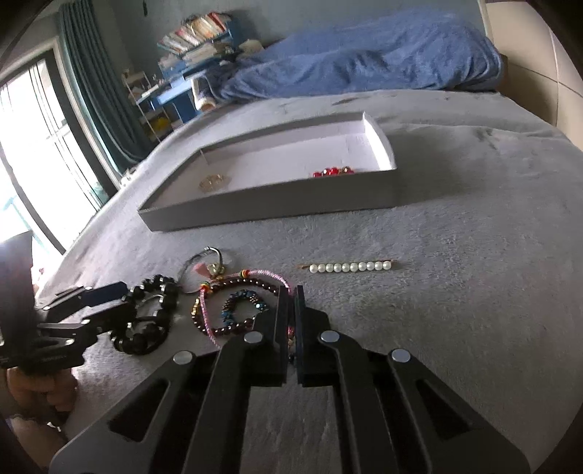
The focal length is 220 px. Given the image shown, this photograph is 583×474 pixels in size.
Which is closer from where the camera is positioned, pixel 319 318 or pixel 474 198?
pixel 319 318

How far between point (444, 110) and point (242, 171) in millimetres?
444

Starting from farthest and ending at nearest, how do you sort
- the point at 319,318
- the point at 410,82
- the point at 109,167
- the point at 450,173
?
the point at 109,167 > the point at 410,82 > the point at 450,173 > the point at 319,318

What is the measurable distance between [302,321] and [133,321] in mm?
154

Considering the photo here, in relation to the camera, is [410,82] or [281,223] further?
[410,82]

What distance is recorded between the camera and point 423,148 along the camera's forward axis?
236mm

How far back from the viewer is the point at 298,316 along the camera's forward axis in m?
0.092

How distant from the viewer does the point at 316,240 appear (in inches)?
6.91

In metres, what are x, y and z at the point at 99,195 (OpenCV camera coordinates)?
(-1.828, -0.418, 1.558)

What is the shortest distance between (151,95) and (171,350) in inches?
72.62

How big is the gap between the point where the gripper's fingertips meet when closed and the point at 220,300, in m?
0.061

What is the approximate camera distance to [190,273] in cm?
18.8

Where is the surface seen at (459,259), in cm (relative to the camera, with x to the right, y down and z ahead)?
(11.7, 1.4, 12.1)

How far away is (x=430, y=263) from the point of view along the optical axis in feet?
0.421

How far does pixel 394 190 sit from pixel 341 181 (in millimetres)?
45

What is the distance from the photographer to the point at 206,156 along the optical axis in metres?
0.370

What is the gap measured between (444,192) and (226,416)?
0.224 meters

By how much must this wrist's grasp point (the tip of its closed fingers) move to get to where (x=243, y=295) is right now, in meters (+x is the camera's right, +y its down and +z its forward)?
(-0.033, 0.003, 0.024)

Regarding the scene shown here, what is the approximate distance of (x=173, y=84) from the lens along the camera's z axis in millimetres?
1173

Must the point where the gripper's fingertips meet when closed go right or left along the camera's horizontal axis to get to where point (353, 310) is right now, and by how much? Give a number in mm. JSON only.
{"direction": "right", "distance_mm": 38}

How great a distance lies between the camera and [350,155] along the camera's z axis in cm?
25.8

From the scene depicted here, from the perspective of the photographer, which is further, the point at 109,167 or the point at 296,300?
the point at 109,167

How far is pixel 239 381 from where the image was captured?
0.055 meters

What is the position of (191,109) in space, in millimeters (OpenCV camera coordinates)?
(-877, -1160, 1634)

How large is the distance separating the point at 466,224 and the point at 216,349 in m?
0.207

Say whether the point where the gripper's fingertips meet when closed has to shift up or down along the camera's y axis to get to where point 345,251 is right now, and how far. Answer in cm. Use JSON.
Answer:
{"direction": "up", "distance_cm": 2.8}

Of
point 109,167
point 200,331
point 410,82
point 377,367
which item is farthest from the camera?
point 109,167
